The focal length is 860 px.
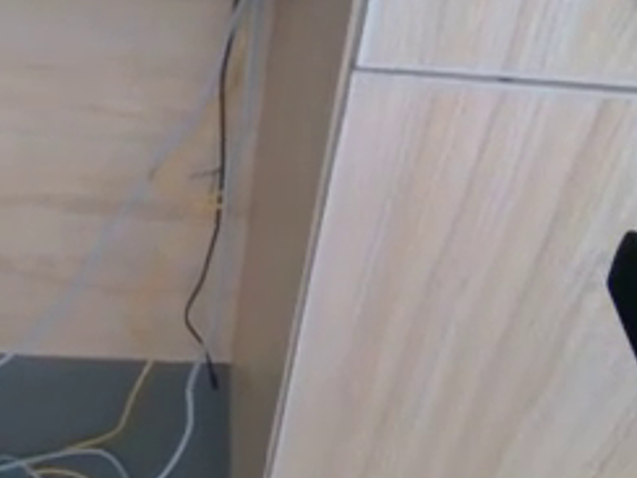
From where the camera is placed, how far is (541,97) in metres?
0.49

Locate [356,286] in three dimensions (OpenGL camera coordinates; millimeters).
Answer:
(24, -32, -575)

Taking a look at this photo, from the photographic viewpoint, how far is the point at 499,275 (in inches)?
22.69

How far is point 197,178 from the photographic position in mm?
1034

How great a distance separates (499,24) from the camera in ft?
1.52

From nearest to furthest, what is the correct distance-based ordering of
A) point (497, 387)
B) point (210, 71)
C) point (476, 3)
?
point (476, 3)
point (497, 387)
point (210, 71)

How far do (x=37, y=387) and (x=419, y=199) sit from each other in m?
0.79

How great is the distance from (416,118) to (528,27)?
0.07 m

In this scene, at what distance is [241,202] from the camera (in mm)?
1059

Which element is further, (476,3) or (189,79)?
(189,79)

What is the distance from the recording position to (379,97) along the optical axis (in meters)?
0.49

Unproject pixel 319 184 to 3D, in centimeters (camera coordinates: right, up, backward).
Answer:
(-0.1, 3.3, -53.3)

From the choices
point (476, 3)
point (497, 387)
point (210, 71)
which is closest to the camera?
point (476, 3)

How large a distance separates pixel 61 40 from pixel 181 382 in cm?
50.0

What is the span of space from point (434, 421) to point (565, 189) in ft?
0.74

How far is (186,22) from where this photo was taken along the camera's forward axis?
907mm

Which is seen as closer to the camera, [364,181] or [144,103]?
[364,181]

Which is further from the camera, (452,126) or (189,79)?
(189,79)

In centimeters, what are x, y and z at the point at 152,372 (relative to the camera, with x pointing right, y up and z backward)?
(-23.5, -18.7, -117.9)

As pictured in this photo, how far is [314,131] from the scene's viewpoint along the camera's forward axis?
55.9 cm

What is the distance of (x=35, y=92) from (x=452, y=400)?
1.915 feet

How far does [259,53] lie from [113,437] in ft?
1.74

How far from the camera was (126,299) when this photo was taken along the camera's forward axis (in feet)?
3.76
